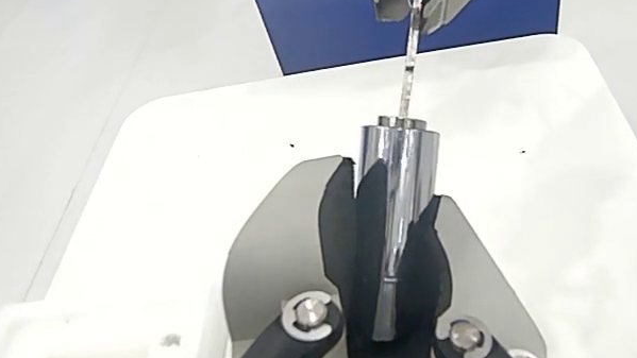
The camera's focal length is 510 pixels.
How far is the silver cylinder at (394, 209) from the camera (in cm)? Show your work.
True size ≈ 4.9 cm
Opposite edges: (384, 339), (401, 119)
Size in pixels = √((401 − 384)² + (339 − 119)²) = 221 px
Distance from the camera = focal length × true size ÷ size in pixels = 510 × 4.9 ÷ 221 = 11.3 cm
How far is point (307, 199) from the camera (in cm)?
10.7
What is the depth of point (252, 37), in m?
1.905
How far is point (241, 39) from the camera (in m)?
1.908
